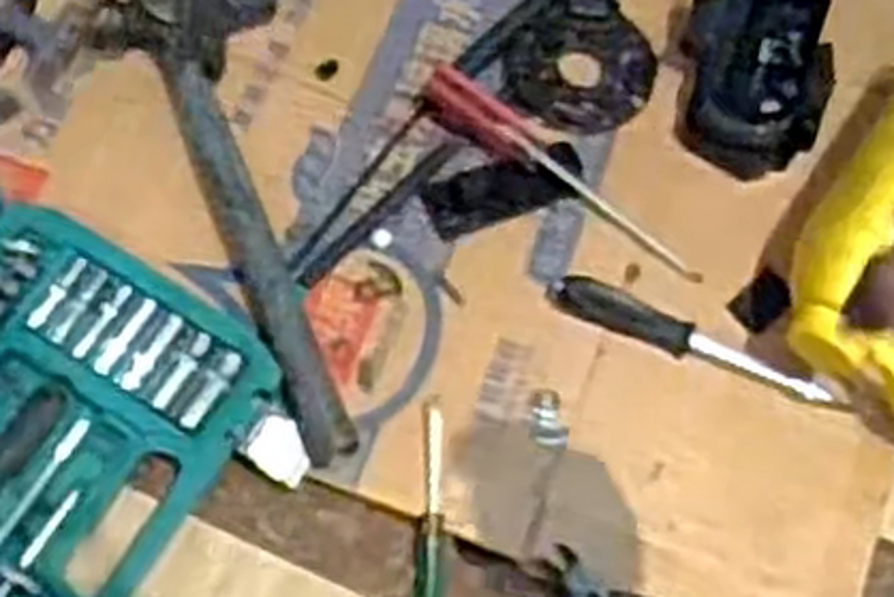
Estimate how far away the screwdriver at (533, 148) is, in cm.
88.4
